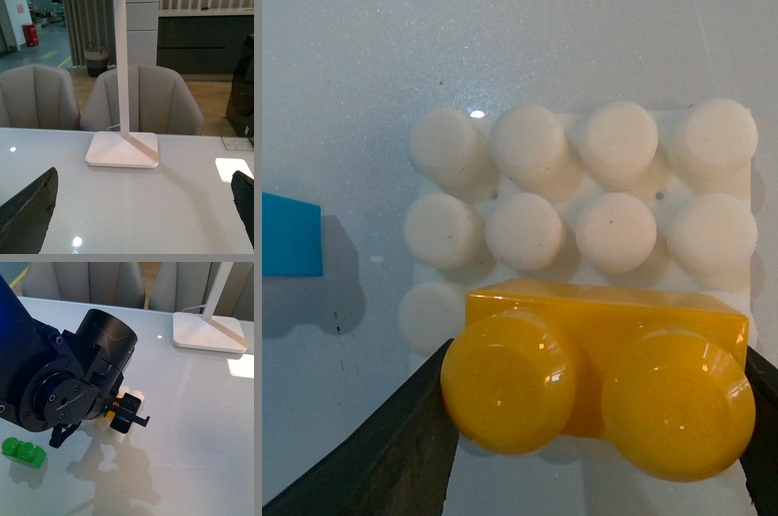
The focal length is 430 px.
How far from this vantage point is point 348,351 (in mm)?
186

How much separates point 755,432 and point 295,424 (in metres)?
0.183

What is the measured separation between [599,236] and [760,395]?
0.230ft

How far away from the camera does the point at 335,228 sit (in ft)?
0.631

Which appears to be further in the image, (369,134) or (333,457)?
(369,134)

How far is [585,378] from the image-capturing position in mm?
88

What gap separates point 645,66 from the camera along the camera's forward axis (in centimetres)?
16.6

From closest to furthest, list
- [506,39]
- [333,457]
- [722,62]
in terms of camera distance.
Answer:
[333,457] → [722,62] → [506,39]

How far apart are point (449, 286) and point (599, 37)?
0.116 m

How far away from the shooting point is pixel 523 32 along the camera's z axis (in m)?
0.180

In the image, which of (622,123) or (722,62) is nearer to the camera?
(622,123)

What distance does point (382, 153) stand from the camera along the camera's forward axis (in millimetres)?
190

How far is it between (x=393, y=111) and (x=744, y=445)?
18.0 centimetres

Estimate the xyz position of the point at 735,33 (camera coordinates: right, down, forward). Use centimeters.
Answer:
(8.3, -8.6, 15.9)

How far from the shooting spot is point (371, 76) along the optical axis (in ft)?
0.639

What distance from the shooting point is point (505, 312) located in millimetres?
86

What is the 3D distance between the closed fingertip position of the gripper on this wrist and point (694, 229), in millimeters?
58

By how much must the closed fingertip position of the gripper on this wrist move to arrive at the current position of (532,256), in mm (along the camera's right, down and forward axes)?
(-12, -23, 42)

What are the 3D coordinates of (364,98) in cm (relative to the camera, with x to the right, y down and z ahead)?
(-6.8, -7.0, 19.5)

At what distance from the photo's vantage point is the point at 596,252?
13.6 cm

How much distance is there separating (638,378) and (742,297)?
0.285ft

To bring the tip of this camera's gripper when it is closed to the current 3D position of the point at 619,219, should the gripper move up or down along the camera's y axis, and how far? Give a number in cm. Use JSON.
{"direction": "up", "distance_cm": 3.5}

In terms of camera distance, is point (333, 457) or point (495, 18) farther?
point (495, 18)

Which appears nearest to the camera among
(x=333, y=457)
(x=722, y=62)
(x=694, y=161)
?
(x=333, y=457)

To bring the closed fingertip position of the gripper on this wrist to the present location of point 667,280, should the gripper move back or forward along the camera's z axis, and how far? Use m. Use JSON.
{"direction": "forward", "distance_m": 0.042}

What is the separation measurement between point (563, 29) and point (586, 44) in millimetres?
12

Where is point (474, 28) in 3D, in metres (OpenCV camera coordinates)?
(-0.019, -0.098, 0.185)
